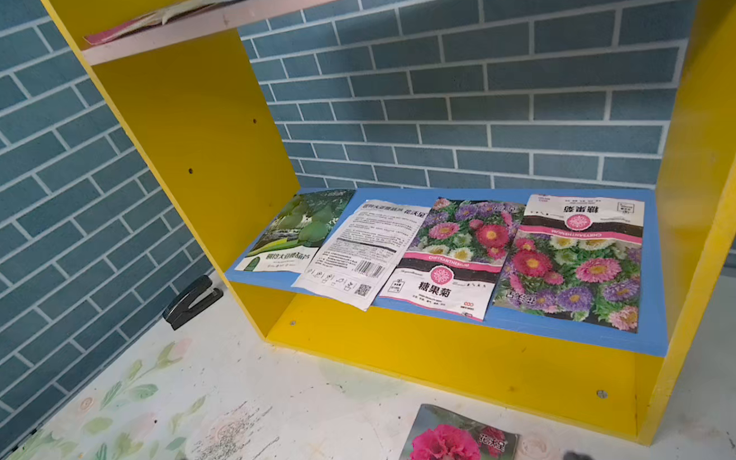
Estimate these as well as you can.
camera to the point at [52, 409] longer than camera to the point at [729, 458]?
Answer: yep
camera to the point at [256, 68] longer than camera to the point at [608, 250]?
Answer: yep
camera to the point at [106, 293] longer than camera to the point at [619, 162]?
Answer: yep
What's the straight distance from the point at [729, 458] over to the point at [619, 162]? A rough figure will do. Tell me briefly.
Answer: Around 13 in.
